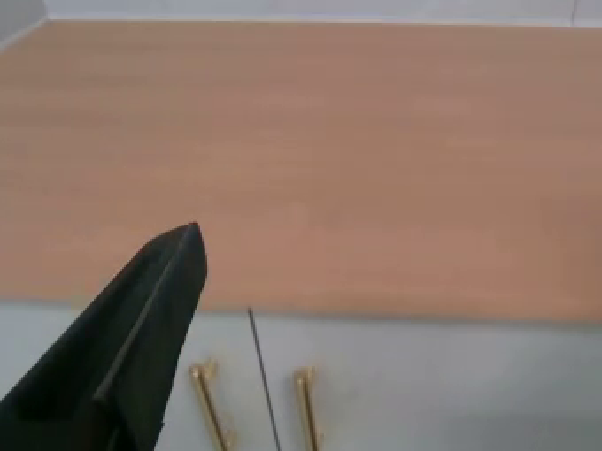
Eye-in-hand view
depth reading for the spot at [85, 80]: 0.752 m
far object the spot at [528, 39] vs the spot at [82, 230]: The spot at [528, 39]
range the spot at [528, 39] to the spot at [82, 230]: 0.640 m
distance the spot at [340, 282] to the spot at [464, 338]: 0.097 m
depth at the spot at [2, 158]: 0.598 m
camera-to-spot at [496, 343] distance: 0.394 m
